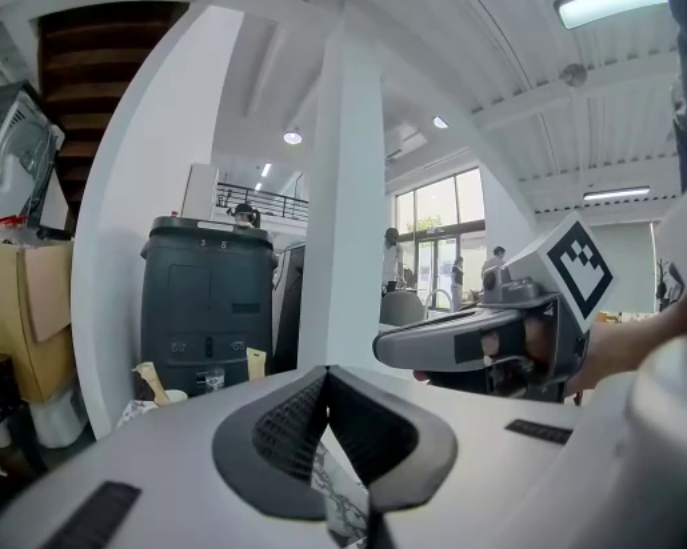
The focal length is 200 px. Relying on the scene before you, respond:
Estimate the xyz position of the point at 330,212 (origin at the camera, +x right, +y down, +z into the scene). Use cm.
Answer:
(-4.2, -20.4, 64.2)

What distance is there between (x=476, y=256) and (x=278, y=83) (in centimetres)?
644.0

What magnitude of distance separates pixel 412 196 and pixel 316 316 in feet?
24.036

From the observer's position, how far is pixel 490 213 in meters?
4.255

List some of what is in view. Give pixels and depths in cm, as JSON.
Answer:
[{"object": "tall black bin", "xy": [208, 304], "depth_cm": 66.0}]

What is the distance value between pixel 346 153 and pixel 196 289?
2.391 ft

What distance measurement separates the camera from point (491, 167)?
205.0 centimetres

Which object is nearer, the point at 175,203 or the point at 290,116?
the point at 175,203

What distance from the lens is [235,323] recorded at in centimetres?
72.3

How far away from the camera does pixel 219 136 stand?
4.079 metres

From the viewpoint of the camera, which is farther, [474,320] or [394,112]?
[394,112]

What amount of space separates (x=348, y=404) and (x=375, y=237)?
645mm

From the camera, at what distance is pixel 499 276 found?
0.158 m

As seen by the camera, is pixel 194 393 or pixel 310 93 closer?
pixel 194 393

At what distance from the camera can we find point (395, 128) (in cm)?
470.1

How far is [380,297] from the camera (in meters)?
0.707

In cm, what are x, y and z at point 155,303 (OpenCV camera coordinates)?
(-67.5, 11.2, 55.2)

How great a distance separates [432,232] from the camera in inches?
241.66
